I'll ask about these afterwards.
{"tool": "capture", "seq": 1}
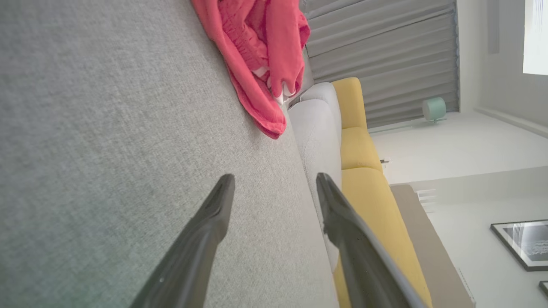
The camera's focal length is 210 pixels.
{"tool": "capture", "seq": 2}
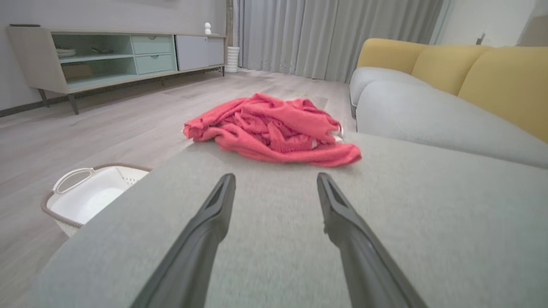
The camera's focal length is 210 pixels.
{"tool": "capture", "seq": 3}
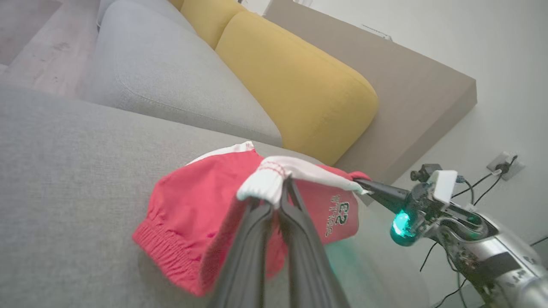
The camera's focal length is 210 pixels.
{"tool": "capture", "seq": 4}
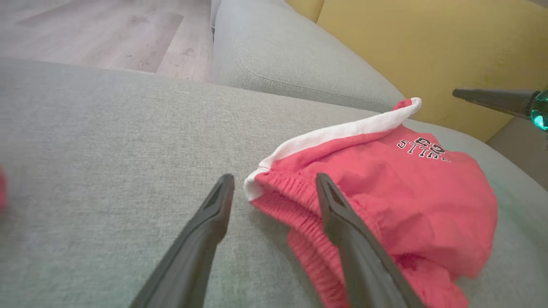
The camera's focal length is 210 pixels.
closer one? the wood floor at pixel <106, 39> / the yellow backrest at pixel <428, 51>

The yellow backrest.

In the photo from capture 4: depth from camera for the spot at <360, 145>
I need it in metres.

0.21 m.

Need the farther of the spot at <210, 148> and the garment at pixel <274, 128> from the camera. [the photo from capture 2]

The spot at <210, 148>.

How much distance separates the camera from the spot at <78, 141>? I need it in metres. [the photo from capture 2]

1.07 m.

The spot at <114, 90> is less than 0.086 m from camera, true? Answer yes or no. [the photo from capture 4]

No.

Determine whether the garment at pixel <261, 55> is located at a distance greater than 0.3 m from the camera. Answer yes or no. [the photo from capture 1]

No.

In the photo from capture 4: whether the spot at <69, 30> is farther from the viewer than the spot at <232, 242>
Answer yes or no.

Yes.

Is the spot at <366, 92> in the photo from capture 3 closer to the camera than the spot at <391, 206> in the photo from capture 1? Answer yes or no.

Yes.

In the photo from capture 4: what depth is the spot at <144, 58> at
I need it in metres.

1.03 m.

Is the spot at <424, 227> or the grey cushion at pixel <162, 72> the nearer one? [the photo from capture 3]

The spot at <424, 227>.

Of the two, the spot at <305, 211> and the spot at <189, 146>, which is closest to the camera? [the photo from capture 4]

The spot at <305, 211>.

